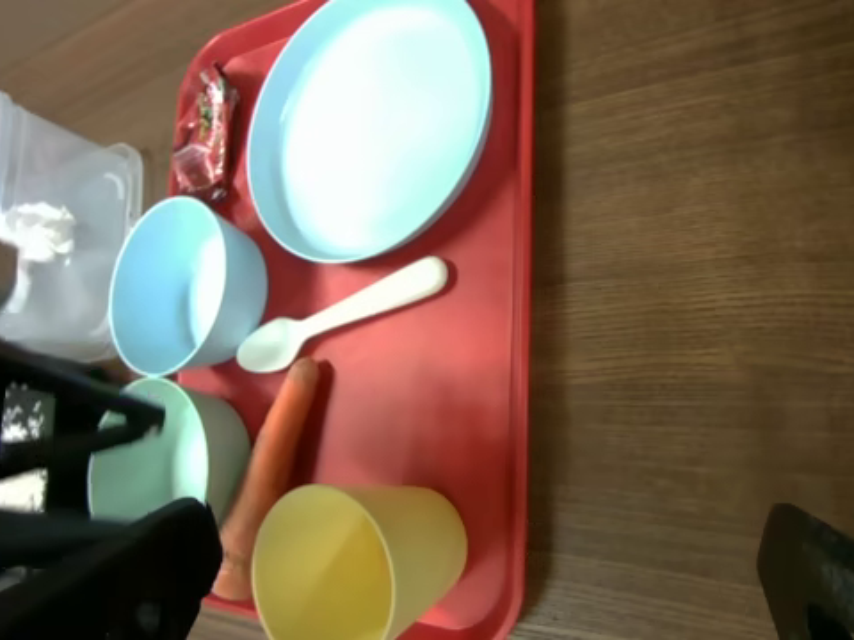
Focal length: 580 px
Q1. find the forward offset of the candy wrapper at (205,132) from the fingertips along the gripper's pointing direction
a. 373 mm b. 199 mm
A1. a

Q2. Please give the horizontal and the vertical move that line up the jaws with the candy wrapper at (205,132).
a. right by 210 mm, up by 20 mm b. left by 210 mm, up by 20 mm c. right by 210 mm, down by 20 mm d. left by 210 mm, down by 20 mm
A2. b

